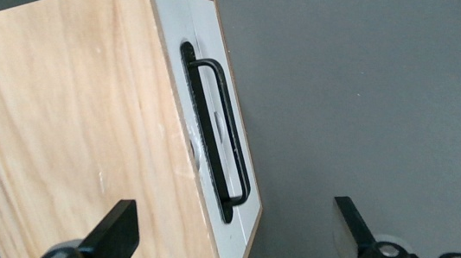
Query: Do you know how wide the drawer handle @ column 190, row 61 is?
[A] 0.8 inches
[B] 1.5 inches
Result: B
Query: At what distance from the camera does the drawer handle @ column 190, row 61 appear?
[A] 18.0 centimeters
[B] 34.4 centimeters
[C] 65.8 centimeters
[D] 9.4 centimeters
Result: B
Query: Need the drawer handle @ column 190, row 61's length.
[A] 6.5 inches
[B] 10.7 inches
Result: A
